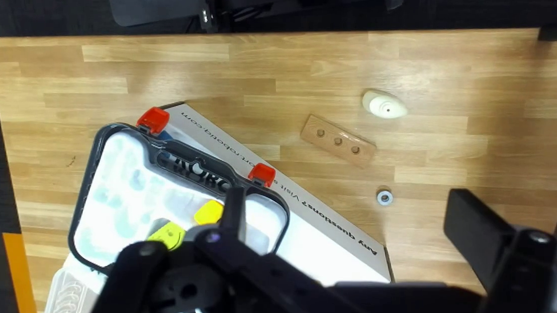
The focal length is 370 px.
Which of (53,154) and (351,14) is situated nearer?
(53,154)

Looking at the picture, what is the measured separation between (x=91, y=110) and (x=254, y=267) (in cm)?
66.5

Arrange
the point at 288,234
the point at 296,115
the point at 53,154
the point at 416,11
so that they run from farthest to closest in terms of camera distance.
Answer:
the point at 416,11 → the point at 53,154 → the point at 296,115 → the point at 288,234

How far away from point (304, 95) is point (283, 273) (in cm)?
51.2

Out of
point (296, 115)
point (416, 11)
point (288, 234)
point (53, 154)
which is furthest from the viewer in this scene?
point (416, 11)

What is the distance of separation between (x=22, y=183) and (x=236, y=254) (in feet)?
2.598

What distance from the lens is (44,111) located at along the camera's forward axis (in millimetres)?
680

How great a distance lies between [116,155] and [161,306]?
1.438 ft

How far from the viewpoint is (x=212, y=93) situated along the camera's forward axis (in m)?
0.612

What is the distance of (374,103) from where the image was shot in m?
0.493

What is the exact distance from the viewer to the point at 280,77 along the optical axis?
1.920 feet

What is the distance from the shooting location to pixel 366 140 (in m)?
0.586

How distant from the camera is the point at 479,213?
0.134 metres

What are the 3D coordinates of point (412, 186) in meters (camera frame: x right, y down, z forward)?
(0.215, 0.047, 0.589)

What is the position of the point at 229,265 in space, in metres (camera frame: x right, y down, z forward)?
(-0.013, 0.029, 0.099)

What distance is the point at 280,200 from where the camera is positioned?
1.584 feet

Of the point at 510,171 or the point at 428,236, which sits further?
the point at 428,236

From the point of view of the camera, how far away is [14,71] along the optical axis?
0.670 metres

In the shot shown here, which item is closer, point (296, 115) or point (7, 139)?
point (296, 115)

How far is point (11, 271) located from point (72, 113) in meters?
1.656

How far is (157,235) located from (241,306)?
0.450 metres

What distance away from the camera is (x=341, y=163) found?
23.67 inches

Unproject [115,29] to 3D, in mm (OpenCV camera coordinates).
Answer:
(-623, -488, 1416)
